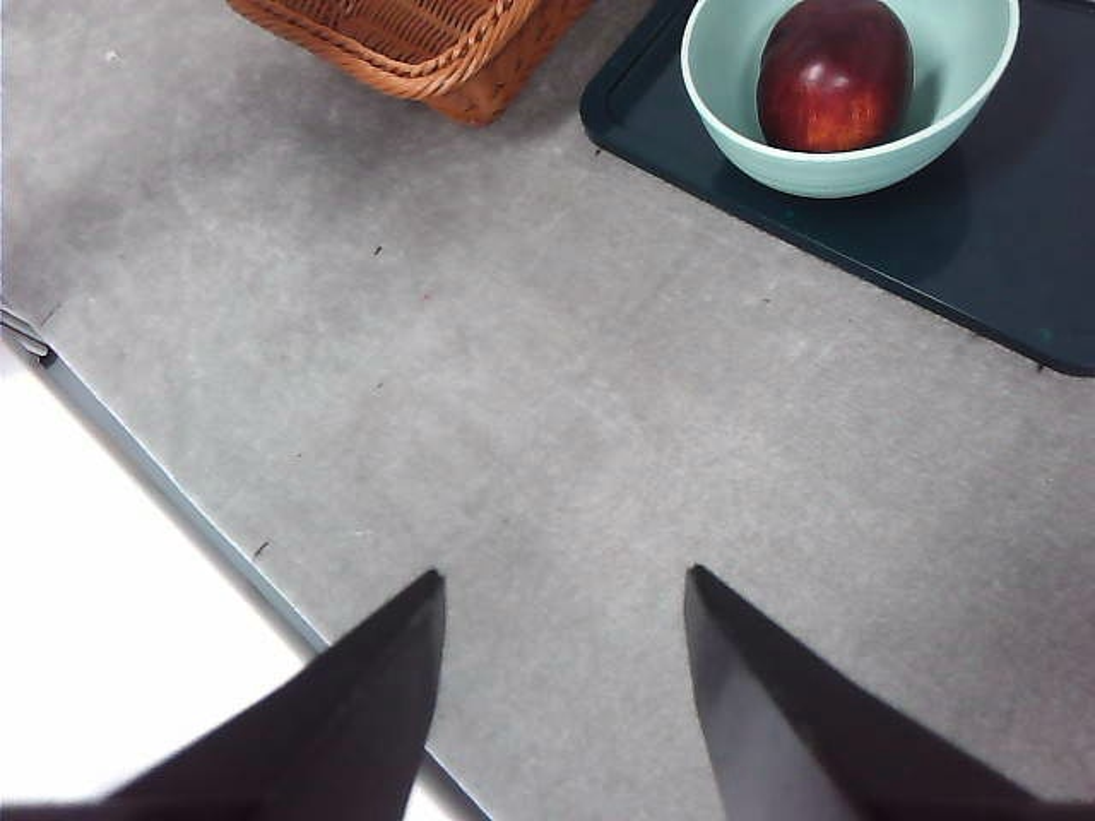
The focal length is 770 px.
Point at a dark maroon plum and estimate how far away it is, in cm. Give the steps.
Pixel: (835, 74)
Opposite edges: (760, 76), (911, 76)
Size in pixels = 911 − 760 = 151 px
Physical size ≈ 5.6 cm
Depth = focal length × physical size ÷ size in pixels = 770 × 5.6 ÷ 151 = 28.6 cm
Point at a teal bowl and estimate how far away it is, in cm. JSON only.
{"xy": [849, 163], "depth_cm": 27.9}
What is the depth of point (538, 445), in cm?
33.0
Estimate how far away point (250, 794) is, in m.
0.07
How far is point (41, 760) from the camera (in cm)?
34.3
